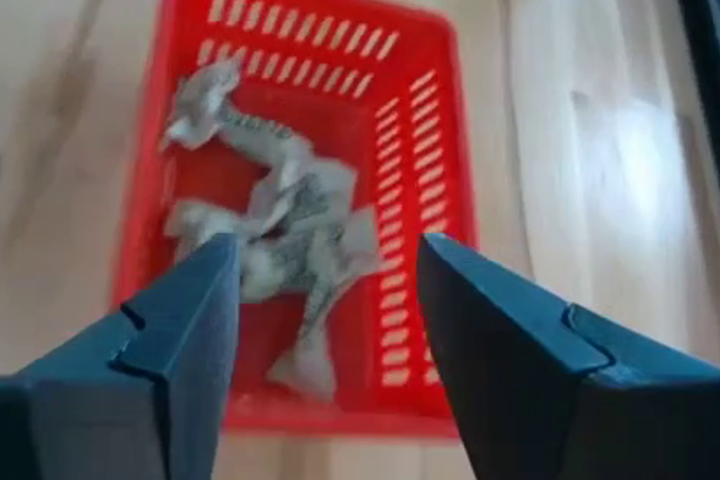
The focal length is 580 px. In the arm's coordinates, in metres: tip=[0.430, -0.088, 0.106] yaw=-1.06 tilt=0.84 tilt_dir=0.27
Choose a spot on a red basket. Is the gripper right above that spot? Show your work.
Red basket: at (350, 55)
Spot straight below the gripper: (233, 350)
Gap right in the picture ≈ 0.037 m
Gap up in the picture ≈ 0.113 m
Picture right, in the arm's axes = (cos(yaw), sin(yaw)) = (cos(-1.06), sin(-1.06)) = (0.489, -0.872)
Picture up, in the arm's axes = (-sin(yaw), cos(yaw)) = (0.872, 0.489)
Move = gap right · picture right + gap up · picture up = 0.037 · (0.489, -0.872) + 0.113 · (0.872, 0.489) = (0.117, 0.023) m
New position = tip + move = (0.430, -0.088) + (0.117, 0.023) = (0.547, -0.065) m
Length of the move = √(0.117² + 0.023²) = 0.119 m
Lined up (within 0.02 m)? 0.119 ≥ 0.02, so no
